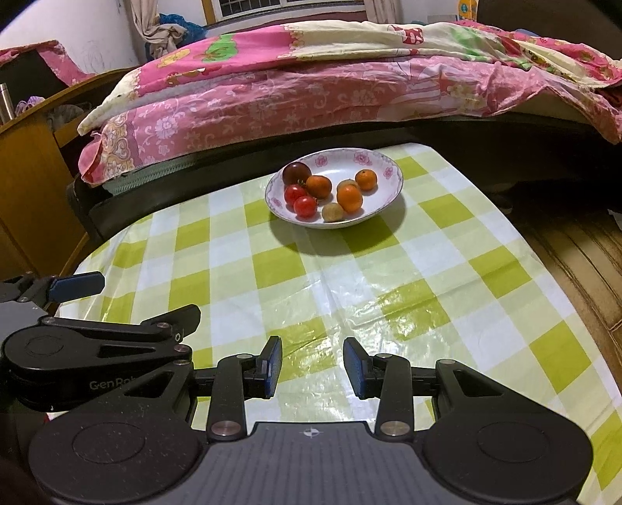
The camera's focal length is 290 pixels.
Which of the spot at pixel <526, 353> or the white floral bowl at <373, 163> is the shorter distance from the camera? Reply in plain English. The nearer to the camera, of the spot at pixel <526, 353> and the white floral bowl at <373, 163>, is the spot at pixel <526, 353>.
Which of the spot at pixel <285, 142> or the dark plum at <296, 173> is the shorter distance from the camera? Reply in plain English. The nearer to the camera, of the spot at pixel <285, 142> and the dark plum at <296, 173>, is the dark plum at <296, 173>.
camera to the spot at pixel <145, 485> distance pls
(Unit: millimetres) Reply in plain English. Measured from the camera, the spot at pixel <145, 485> is 33 mm away.
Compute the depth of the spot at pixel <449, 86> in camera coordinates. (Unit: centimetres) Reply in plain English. The spot at pixel <449, 86> lies at roughly 39.3 cm from the camera.
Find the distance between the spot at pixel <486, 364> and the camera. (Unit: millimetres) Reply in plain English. The spot at pixel <486, 364> has a depth from the camera of 207 mm.
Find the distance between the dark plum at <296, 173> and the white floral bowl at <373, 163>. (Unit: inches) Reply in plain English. Going straight from the dark plum at <296, 173> to the white floral bowl at <373, 163> covers 4.6 in.
